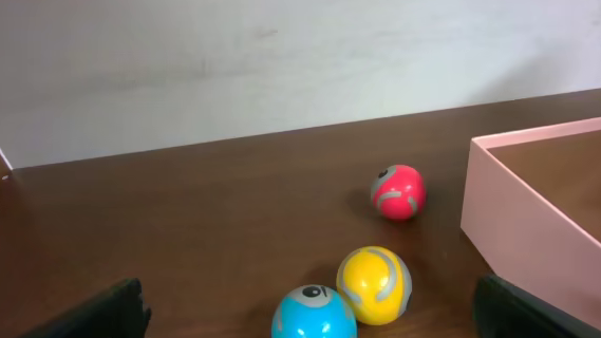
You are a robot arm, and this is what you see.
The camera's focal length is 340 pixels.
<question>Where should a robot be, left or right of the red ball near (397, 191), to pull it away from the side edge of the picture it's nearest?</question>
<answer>left</answer>
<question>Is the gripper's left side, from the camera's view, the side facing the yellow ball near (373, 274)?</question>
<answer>no</answer>
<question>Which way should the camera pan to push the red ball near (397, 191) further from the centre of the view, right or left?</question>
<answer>left</answer>
